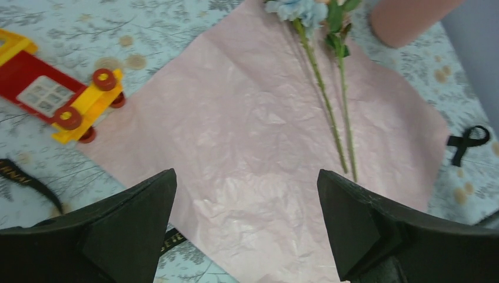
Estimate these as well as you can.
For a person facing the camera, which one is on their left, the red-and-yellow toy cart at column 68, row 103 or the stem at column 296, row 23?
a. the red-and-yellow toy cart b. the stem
b. the stem
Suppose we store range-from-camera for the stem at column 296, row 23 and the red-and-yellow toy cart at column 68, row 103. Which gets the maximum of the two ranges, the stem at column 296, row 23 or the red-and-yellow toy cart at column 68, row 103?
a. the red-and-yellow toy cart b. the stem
b. the stem
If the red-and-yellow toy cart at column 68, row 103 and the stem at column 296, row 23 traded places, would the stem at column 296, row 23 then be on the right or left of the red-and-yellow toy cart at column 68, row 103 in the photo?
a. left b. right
a. left
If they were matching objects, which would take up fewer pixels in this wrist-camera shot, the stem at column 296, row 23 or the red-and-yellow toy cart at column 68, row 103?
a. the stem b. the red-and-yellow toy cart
a. the stem
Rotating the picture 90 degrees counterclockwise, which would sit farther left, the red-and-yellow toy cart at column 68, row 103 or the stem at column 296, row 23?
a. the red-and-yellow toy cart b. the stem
b. the stem
